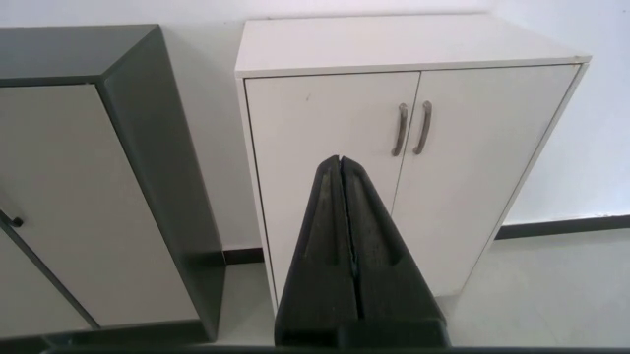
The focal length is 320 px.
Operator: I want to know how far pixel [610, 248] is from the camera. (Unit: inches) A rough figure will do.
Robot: Its depth is about 44 inches.
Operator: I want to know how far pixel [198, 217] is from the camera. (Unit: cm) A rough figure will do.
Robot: Depth: 80 centimeters.
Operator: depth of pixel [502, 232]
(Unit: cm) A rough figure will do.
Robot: Maybe 110 centimeters.
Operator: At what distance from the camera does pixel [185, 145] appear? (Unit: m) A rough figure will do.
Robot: I'd estimate 0.73 meters.
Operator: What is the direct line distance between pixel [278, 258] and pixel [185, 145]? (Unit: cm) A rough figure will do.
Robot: They're about 33 centimeters apart.
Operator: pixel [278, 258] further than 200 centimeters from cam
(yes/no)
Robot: no
